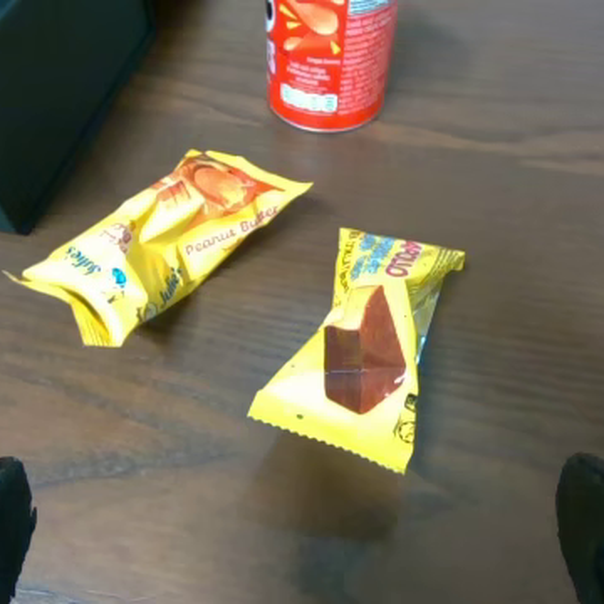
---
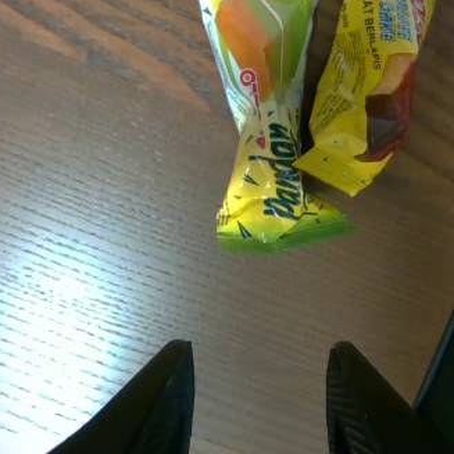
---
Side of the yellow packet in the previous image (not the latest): left.
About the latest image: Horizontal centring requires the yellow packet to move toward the left.
